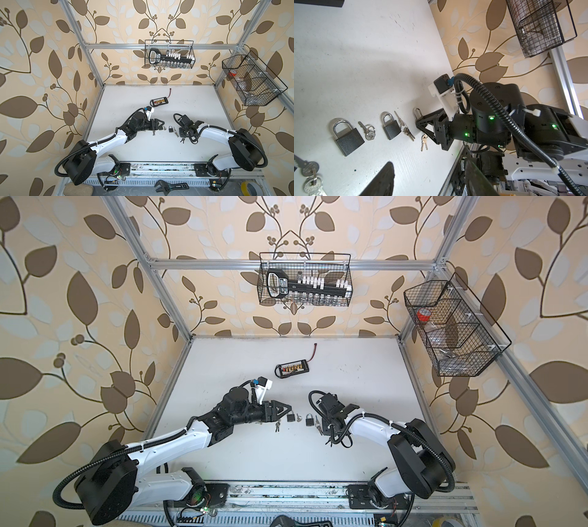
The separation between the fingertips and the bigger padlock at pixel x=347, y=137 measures 6.1 in.
